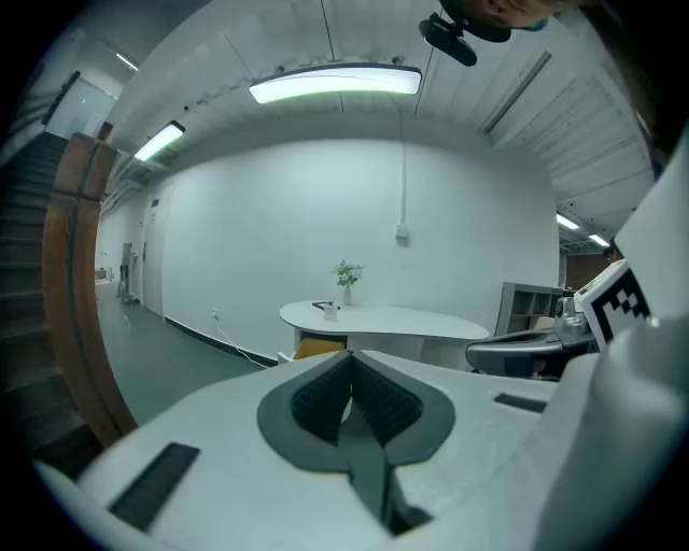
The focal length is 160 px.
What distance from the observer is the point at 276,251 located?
1.294m

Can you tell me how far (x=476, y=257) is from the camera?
1161 millimetres

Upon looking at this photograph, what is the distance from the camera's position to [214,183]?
4.414 ft

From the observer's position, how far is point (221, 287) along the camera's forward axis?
135.4 centimetres

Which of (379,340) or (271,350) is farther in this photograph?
(271,350)

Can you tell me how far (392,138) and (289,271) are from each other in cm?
150.6

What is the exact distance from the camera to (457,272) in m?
1.179

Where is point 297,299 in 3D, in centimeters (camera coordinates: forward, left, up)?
(128.8, 40.1, -22.0)

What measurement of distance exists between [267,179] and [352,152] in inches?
31.76

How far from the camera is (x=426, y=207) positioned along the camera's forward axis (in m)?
1.190

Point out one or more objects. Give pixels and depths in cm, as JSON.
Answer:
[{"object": "drawer", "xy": [318, 348], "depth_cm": 79.9}, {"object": "desk", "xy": [388, 320], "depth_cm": 87.4}]

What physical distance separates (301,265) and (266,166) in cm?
103.9

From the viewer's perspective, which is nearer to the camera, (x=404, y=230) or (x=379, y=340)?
(x=379, y=340)

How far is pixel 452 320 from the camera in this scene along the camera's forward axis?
93.1 centimetres

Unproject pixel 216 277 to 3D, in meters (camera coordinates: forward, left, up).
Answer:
(1.356, 1.281, -0.042)

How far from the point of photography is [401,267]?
121.8cm

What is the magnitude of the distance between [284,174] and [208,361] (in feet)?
6.126

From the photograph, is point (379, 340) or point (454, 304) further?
point (454, 304)
